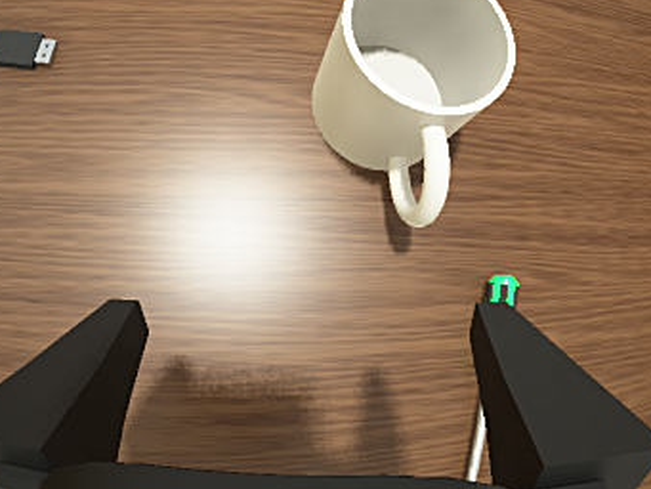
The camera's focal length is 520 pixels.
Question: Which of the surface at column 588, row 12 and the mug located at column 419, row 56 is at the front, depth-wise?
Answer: mug located at column 419, row 56

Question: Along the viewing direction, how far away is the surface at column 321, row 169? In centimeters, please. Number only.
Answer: 26.1

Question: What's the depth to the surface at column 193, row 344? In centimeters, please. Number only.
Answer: 23.9

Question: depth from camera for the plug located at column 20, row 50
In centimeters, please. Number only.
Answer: 23.4

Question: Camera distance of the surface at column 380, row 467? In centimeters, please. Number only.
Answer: 24.6

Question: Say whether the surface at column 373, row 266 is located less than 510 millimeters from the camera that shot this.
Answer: Yes.

